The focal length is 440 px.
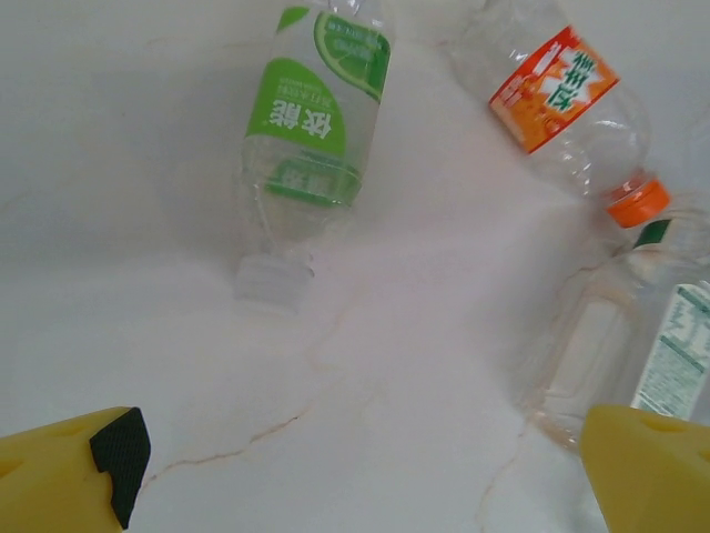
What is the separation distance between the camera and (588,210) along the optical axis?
0.903ft

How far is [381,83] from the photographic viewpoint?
203 millimetres

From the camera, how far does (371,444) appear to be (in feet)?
0.69

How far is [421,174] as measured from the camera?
255 millimetres

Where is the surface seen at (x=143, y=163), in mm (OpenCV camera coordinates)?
(-108, -52, 221)

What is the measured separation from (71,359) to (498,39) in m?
0.26

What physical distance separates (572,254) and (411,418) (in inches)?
5.56

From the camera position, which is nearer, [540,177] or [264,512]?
[264,512]

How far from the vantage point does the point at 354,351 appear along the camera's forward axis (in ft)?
0.73

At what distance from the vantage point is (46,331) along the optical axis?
0.19 m

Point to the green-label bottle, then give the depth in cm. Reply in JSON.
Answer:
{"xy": [311, 121], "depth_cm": 18.4}

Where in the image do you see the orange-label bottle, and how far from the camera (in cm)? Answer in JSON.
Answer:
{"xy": [560, 96], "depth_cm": 22.6}

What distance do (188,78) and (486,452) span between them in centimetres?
25.5

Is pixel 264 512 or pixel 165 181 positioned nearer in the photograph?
pixel 264 512

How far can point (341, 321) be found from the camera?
22.4 cm

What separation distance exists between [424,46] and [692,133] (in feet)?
0.68

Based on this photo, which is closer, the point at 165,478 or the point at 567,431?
the point at 165,478

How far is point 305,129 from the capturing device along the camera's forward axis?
0.18m

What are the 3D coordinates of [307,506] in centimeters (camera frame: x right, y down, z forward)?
(-2.2, 11.0, 19.9)

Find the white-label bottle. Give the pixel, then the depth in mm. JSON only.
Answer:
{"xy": [655, 343], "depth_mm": 195}
